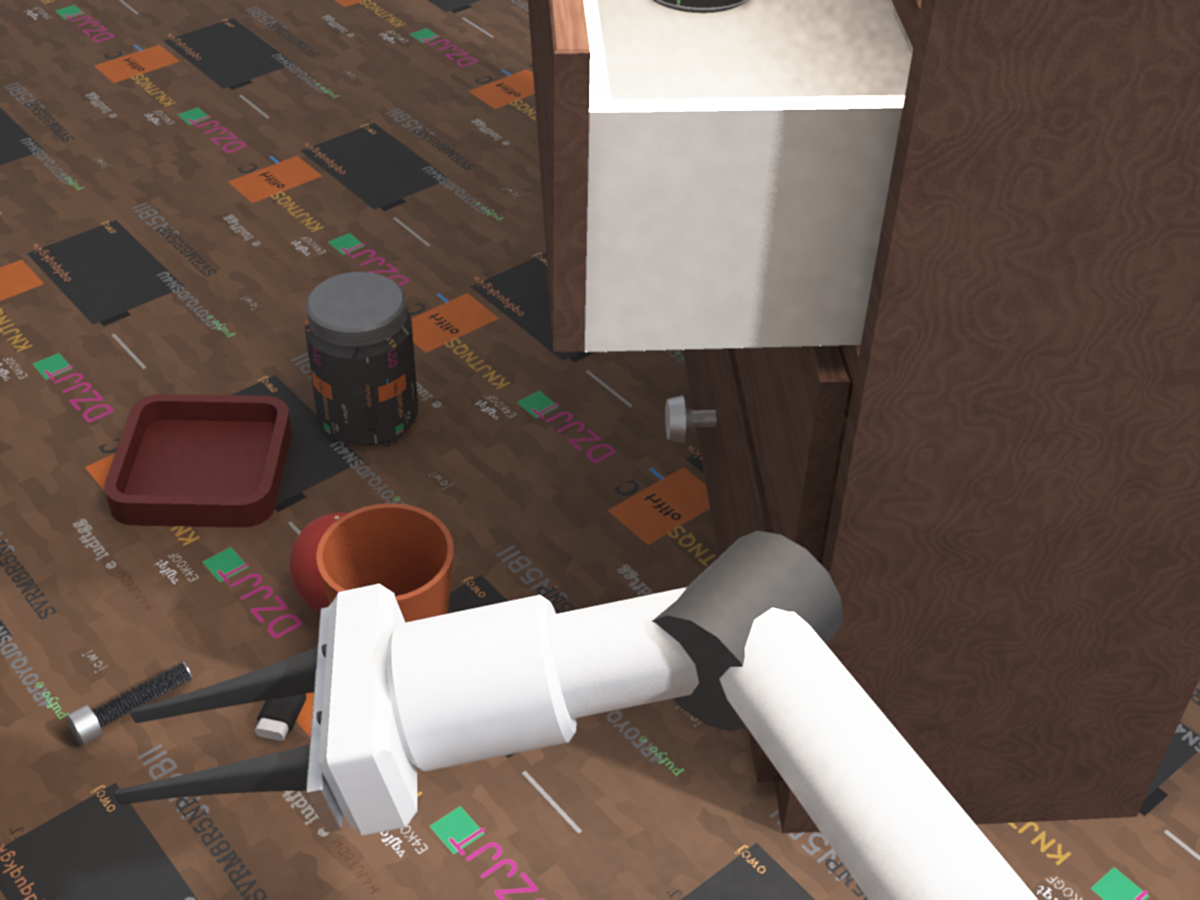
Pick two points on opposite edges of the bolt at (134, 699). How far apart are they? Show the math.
Real span ≈ 6.8 cm
Endpoints: (71, 732), (190, 672)
Span in pixels = √((190 − 71)² + (732 − 672)²) = 133 px
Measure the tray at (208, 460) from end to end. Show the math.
Real span ≈ 10.6 cm
Endpoints: (113, 458), (285, 462)
Span in pixels = √((285 − 113)² + (462 − 458)²) = 172 px
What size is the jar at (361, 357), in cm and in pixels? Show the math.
Real span ≈ 11.0 cm
Endpoints: (353, 272), (370, 444)
Span in pixels = √((370 − 353)² + (444 − 272)²) = 173 px
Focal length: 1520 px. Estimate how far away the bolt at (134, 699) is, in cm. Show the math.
Depth = focal length × real span / span in pixels = 1520 × 6.8 / 133 = 77.7 cm
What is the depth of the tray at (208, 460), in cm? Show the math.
Depth = focal length × real span / span in pixels = 1520 × 10.6 / 172 = 93.7 cm
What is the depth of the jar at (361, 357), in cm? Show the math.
Depth = focal length × real span / span in pixels = 1520 × 11.0 / 173 = 96.6 cm
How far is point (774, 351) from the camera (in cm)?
69.7
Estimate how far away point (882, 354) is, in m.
0.566
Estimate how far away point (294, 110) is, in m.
1.294
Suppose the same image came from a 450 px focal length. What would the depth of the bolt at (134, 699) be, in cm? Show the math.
Depth = focal length × real span / span in pixels = 450 × 6.8 / 133 = 23.0 cm
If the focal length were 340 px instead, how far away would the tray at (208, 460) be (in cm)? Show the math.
Depth = focal length × real span / span in pixels = 340 × 10.6 / 172 = 21.0 cm
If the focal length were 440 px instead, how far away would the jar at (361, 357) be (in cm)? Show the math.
Depth = focal length × real span / span in pixels = 440 × 11.0 / 173 = 28.0 cm
